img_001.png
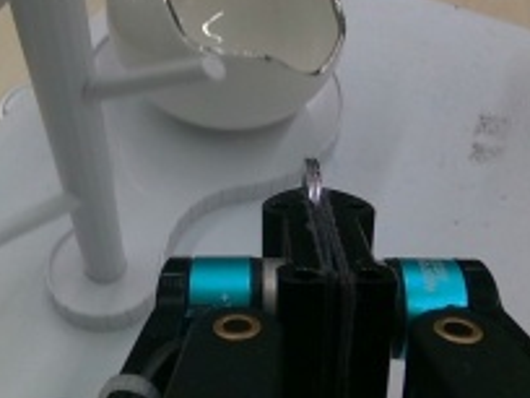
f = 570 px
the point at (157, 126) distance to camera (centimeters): 33.9
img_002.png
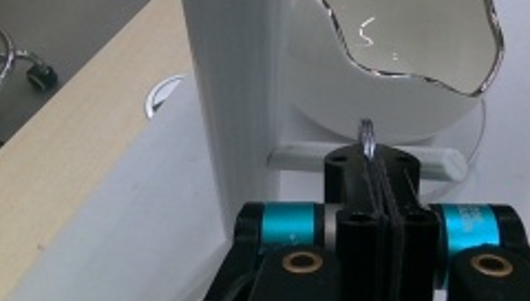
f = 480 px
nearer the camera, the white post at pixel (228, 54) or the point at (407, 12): white post at pixel (228, 54)
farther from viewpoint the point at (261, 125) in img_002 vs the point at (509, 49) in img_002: point at (509, 49) in img_002
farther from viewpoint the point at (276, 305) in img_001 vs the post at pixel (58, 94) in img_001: post at pixel (58, 94) in img_001
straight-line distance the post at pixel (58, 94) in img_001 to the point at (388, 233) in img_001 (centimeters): 21.4
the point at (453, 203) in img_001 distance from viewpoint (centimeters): 35.0
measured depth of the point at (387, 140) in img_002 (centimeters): 25.4
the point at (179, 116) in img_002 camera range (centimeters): 31.2
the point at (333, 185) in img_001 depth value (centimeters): 34.7
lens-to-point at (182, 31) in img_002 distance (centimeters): 38.6
